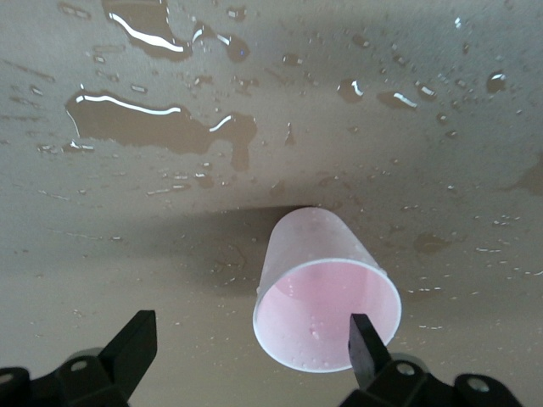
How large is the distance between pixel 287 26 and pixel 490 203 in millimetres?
187

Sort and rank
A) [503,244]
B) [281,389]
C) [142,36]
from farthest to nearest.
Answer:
[281,389] → [503,244] → [142,36]

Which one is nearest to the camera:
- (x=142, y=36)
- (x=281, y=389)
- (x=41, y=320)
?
(x=142, y=36)

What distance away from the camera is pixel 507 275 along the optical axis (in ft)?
0.87

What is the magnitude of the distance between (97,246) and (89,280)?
0.03 metres

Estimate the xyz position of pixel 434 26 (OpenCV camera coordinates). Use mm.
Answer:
(92, -104, 187)

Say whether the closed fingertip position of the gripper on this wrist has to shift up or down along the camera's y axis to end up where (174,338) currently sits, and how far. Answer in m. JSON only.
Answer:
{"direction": "down", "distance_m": 0.053}

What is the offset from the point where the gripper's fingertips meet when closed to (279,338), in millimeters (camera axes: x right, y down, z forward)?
(13, 14, 25)

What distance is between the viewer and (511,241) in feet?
0.82

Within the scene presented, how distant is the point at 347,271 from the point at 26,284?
0.25 m

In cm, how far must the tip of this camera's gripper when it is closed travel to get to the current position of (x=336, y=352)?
5.9

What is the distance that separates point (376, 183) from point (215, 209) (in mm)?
114

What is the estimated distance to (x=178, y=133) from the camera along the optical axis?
0.21 meters

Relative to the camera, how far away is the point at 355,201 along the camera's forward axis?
9.21 inches

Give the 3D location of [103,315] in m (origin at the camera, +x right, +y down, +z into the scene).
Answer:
(-0.144, 0.091, 0.274)

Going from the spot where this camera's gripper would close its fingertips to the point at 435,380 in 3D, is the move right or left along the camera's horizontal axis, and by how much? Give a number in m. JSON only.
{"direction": "right", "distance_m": 0.063}

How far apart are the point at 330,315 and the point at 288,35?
0.17m

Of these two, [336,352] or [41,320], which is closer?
[336,352]

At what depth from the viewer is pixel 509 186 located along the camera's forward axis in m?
0.23

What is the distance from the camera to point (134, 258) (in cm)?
25.1

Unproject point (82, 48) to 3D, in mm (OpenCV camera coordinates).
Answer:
(-111, -92, 189)

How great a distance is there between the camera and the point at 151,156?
0.711 feet

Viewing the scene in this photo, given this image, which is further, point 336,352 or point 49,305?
point 49,305

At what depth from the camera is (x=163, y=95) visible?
0.658 feet

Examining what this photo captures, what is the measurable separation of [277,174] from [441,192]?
117 mm

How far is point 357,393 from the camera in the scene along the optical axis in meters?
0.09
